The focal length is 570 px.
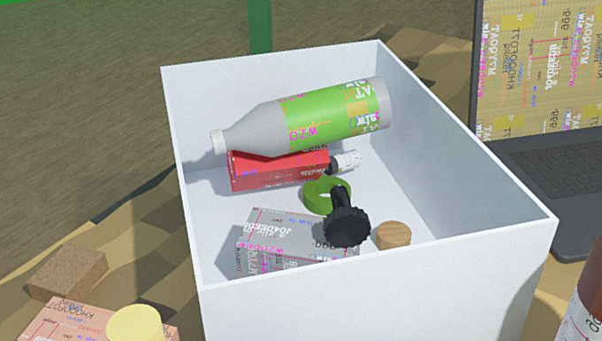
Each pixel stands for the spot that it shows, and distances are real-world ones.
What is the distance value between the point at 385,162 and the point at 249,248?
0.314 meters

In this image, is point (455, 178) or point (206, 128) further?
point (206, 128)

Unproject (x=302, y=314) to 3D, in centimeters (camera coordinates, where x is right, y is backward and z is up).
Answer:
(0.1, -46.0, -11.7)

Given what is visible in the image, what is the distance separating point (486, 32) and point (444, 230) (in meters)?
0.296

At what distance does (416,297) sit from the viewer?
0.487 m

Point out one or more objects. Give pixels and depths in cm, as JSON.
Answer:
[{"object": "battery", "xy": [343, 162], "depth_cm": 77.9}, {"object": "box", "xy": [68, 273], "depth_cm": 62.6}, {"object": "bolt", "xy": [345, 221], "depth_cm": 56.2}, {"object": "bottle", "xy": [308, 119], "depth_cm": 64.9}]

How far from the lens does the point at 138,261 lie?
0.681m

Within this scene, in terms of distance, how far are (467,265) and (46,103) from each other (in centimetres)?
234.8

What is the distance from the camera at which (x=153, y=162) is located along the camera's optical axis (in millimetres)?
2065

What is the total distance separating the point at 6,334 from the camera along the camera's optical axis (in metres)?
0.592

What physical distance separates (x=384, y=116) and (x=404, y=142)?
0.095 m

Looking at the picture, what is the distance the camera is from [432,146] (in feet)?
2.213

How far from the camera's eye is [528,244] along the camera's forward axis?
48.6 centimetres

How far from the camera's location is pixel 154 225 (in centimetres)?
73.6

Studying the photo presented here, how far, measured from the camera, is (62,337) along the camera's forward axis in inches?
18.73

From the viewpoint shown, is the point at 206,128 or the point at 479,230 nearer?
the point at 479,230

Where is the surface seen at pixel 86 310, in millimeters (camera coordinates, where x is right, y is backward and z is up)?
(-191, -500, -125)
